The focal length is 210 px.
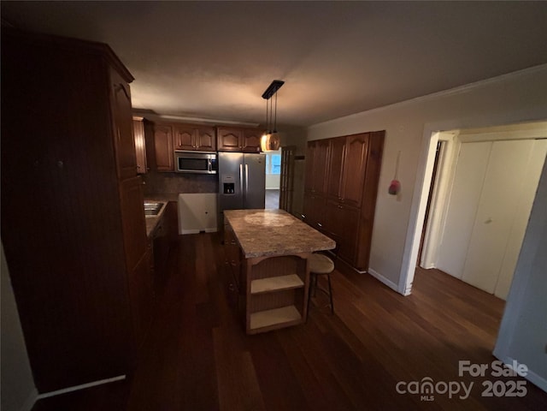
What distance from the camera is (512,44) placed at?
1246mm

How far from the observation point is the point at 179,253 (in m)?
3.66

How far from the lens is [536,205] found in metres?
1.54

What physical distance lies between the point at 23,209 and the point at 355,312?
2.81m

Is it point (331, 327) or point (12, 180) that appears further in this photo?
point (331, 327)

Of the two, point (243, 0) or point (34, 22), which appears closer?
point (243, 0)

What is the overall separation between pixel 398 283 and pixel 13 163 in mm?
3577

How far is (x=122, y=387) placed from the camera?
4.85ft

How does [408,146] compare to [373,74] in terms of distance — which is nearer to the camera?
[373,74]

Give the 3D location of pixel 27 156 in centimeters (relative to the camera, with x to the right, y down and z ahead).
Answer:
(-132, -26, 113)

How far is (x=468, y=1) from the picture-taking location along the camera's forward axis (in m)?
0.93

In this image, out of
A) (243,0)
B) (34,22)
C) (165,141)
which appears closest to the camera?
(243,0)

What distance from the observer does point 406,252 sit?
255 cm

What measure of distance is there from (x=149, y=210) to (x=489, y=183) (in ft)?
15.2

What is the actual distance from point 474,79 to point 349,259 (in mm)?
2494

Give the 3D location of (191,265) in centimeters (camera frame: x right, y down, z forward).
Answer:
(-127, 92, 324)

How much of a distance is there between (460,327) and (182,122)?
4.92 meters

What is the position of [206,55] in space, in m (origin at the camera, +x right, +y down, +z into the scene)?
(-0.49, -1.09, 1.52)

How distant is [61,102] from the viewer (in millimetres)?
1137

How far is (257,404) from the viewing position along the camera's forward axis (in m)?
1.40

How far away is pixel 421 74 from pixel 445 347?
239 centimetres

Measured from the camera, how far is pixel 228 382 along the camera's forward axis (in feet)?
5.03

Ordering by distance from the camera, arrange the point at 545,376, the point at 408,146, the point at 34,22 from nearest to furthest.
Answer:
the point at 34,22 → the point at 545,376 → the point at 408,146
